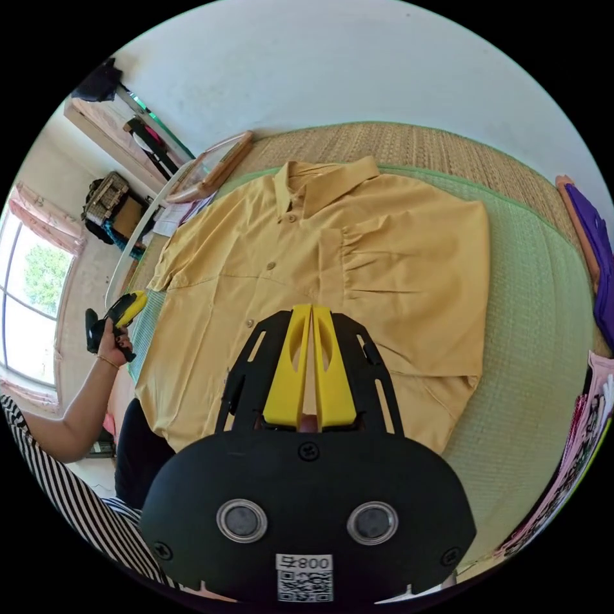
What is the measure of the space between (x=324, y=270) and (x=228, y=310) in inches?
6.91

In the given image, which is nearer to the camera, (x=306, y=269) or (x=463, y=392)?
(x=463, y=392)

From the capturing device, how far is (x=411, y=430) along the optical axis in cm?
15.2

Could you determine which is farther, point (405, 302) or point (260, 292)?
point (260, 292)

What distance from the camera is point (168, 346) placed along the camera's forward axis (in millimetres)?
335

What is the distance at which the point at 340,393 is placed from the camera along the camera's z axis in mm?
66

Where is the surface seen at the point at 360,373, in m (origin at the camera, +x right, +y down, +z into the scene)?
(0.023, 0.029, 0.073)

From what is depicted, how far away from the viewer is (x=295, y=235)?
11.46 inches

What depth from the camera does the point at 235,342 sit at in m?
0.27

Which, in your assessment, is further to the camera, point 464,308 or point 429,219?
point 429,219

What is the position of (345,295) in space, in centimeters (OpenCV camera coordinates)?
(4.9, -1.5, 22.8)

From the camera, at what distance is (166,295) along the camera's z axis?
1.208 feet

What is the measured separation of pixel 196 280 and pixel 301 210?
10.29 inches

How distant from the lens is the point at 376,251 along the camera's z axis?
0.759 ft

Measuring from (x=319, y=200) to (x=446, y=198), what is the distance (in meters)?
0.22

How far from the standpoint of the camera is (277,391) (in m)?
0.07

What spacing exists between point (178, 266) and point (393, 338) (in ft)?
1.60

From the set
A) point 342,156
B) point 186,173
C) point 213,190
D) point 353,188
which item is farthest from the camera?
point 186,173

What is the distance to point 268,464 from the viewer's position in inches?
1.55

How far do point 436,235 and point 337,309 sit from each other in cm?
18.4

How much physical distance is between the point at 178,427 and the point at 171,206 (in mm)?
817

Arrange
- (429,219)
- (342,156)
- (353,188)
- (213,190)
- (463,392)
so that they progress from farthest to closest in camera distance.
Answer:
1. (213,190)
2. (342,156)
3. (353,188)
4. (429,219)
5. (463,392)

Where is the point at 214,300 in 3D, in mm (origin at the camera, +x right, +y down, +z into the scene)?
(-174, -14, 315)
